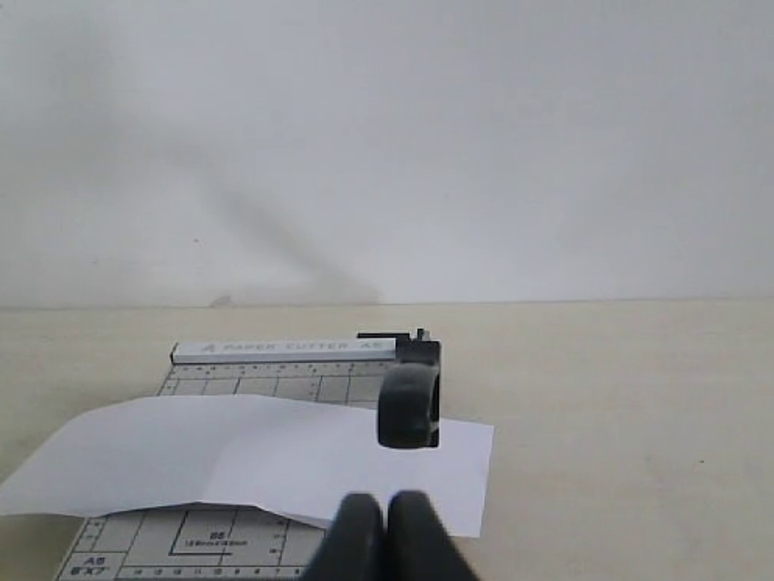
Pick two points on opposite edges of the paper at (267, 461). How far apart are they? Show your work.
Real size ≈ 27.9 cm
Edges: (37, 452), (488, 471)
Size in the image = √((488 - 37)² + (471 - 452)²) = 451 px
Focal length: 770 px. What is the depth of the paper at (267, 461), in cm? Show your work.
Distance from the camera = focal length · real size / size in the image = 770 · 27.9 / 451 = 47.6 cm
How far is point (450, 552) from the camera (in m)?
0.097
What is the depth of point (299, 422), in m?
0.494
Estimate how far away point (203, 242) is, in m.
0.697
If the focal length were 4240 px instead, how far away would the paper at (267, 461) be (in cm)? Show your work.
Distance from the camera = focal length · real size / size in the image = 4240 · 27.9 / 451 = 262.3 cm
